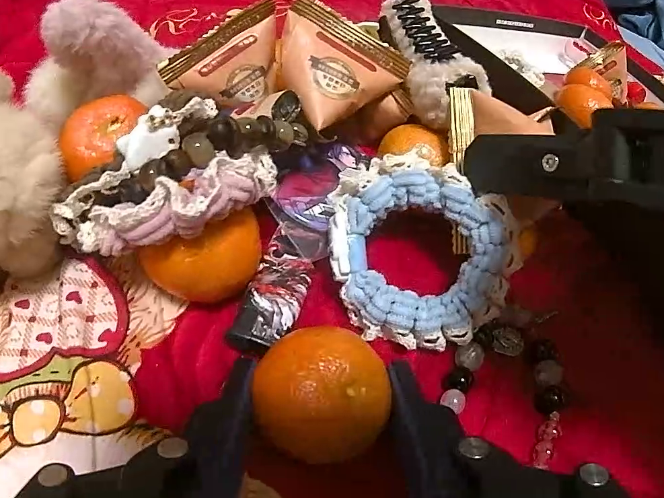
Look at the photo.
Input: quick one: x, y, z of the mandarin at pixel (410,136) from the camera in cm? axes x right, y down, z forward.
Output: (3.5, -4.9, 15.2)
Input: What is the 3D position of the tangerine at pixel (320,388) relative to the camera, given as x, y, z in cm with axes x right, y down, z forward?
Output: (0.0, 3.0, 9.7)
